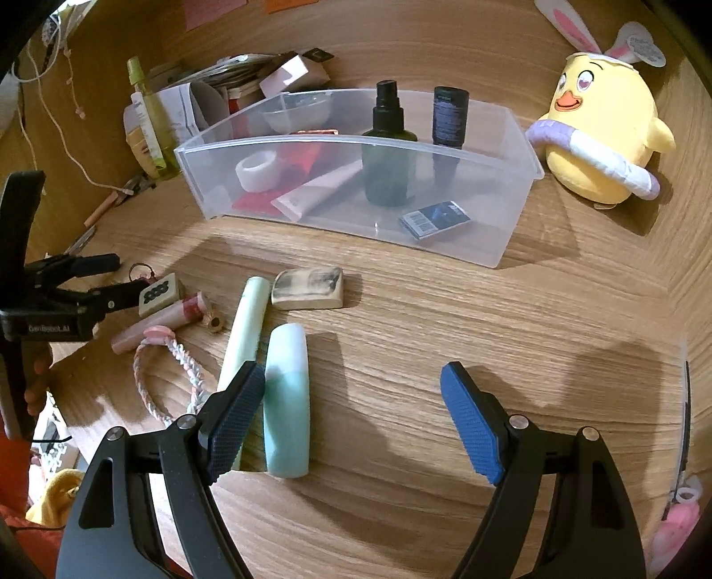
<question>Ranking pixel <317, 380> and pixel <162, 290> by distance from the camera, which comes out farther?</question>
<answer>Pixel <162, 290></answer>
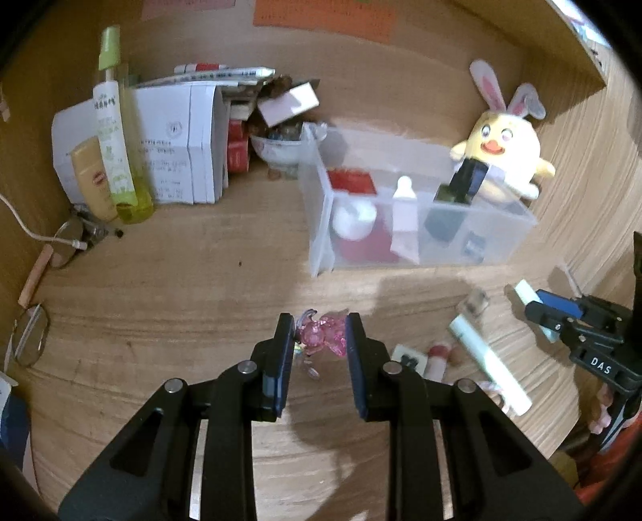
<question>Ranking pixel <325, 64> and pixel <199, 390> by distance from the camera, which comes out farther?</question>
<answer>Pixel <325, 64></answer>
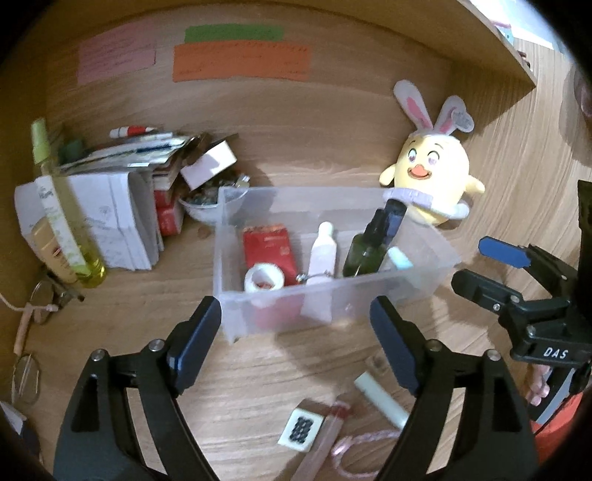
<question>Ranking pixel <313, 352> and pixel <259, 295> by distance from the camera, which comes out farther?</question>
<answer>Pixel <313, 352></answer>
